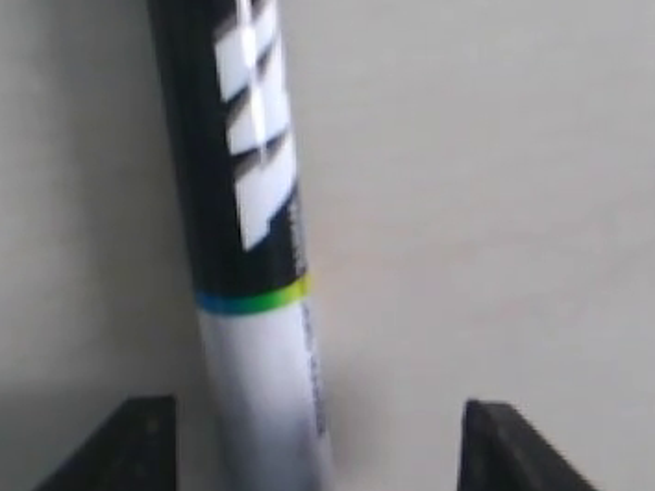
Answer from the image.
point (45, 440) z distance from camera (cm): 12.9
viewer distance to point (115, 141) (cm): 11.5
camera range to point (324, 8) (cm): 11.1
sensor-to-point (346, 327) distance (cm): 12.7
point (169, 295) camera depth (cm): 12.3
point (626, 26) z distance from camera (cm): 11.6
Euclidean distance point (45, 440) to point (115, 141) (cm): 4.5
